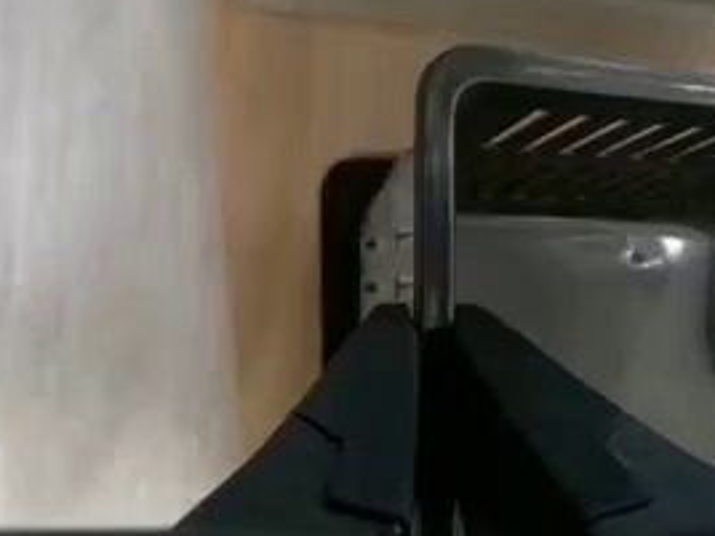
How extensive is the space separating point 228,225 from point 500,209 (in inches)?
3.92

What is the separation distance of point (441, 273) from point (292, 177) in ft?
0.54

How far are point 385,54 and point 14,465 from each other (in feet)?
0.53

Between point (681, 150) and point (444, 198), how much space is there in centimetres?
6.0

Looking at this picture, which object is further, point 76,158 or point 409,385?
point 76,158

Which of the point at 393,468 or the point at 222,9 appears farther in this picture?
the point at 222,9

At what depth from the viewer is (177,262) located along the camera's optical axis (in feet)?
0.84

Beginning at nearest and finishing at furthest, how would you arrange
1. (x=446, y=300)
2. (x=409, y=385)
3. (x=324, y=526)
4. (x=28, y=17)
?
(x=324, y=526) → (x=409, y=385) → (x=446, y=300) → (x=28, y=17)

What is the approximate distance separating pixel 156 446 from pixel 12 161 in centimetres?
9.0

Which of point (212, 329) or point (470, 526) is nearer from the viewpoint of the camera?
point (470, 526)

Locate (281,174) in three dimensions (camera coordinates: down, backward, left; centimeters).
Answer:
(-2.9, -26.4, 2.3)

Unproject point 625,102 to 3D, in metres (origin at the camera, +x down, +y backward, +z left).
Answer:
(-0.023, -0.122, -0.038)

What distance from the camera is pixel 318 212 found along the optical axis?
10.54 inches

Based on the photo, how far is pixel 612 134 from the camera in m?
0.14

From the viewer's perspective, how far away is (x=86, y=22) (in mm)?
248

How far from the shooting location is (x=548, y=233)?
198mm

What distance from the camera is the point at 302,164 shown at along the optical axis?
0.27m

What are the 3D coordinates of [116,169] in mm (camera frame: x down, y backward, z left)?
(-29, -250, 69)

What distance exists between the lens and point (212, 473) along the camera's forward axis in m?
0.26

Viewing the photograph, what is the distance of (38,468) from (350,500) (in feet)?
0.67

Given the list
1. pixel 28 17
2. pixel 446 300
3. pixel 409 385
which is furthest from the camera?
pixel 28 17

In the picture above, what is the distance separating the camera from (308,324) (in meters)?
0.27

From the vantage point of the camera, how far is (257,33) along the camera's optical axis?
0.26 m
